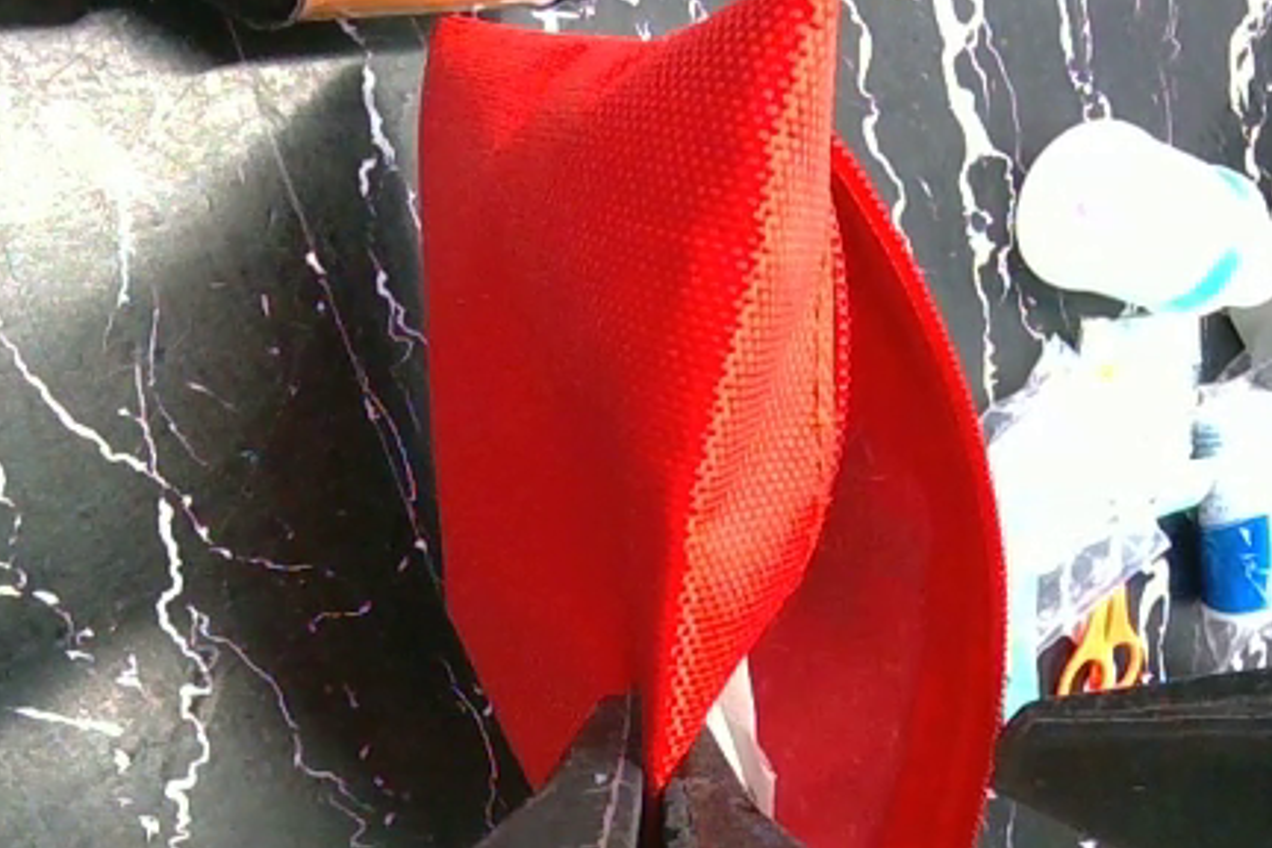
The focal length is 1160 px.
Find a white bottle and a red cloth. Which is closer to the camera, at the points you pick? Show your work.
White bottle: at (1164, 231), depth ≈ 31.5 cm
Red cloth: at (711, 451), depth ≈ 11.1 cm
Compare the depths: 11.1 < 31.5
Answer: red cloth
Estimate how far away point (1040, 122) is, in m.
0.34
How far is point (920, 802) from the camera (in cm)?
18.0
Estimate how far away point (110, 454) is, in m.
0.20
